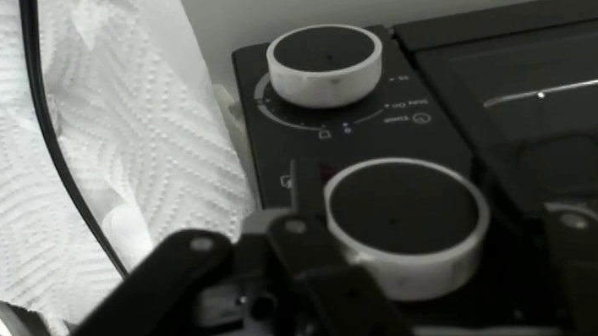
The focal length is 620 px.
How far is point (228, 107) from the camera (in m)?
0.29
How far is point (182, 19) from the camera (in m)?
0.23
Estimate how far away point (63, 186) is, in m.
0.31
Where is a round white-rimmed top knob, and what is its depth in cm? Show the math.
Pixel: (323, 55)
Edge pixels: (268, 66), (381, 66)
Size in pixels = 381 - 268 = 113 px
True size: about 4.0 cm
Distance = focal length * true size / size in pixels = 620 * 4.0 / 113 = 21.9 cm
